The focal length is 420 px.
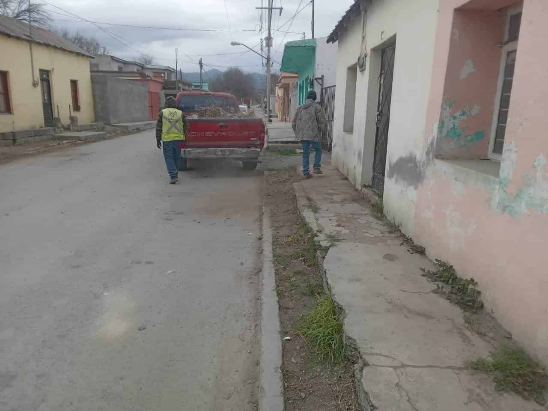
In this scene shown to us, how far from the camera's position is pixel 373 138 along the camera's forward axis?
282 inches

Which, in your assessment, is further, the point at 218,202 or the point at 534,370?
the point at 218,202

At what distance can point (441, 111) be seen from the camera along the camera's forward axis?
4.04 meters

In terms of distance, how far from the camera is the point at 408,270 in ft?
13.1

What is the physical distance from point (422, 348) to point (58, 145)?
16.8 meters

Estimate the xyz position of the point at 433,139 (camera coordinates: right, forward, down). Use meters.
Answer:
(1.59, 4.22, -0.66)

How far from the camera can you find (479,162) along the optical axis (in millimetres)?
4008

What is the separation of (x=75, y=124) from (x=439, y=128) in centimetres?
2020

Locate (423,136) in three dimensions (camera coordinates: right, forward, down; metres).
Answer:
(1.58, 4.50, -0.73)

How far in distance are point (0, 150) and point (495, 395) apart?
51.0ft

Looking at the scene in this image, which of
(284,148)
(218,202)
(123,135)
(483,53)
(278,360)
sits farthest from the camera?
(123,135)

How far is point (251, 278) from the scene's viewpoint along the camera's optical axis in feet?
15.0

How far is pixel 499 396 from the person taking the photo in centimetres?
235

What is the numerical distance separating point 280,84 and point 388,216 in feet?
113

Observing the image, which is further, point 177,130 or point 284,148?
point 284,148

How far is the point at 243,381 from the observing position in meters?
2.88

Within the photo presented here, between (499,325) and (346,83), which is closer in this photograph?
(499,325)

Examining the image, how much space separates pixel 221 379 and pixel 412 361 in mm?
1269

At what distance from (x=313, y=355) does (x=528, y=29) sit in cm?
265

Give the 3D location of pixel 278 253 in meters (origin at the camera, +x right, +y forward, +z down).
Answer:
(0.05, 5.22, 0.59)

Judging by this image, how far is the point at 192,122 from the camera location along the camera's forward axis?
962 cm

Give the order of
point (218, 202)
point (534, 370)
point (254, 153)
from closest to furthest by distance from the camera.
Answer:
point (534, 370) → point (218, 202) → point (254, 153)

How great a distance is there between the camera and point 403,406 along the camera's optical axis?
2291mm
